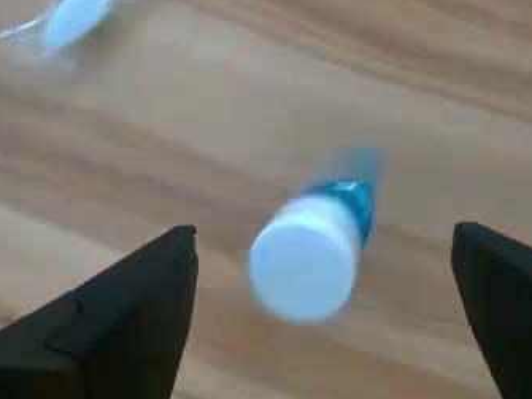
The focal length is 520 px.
- Need depth of the white cap near column 304, row 250 from the camera.
(a) 2.8 inches
(b) 4.4 inches
- (b) 4.4 inches
- Determine the physical width of the white cap near column 304, row 250.
(a) 0.5 inches
(b) 0.9 inches
(c) 1.8 inches
- (b) 0.9 inches
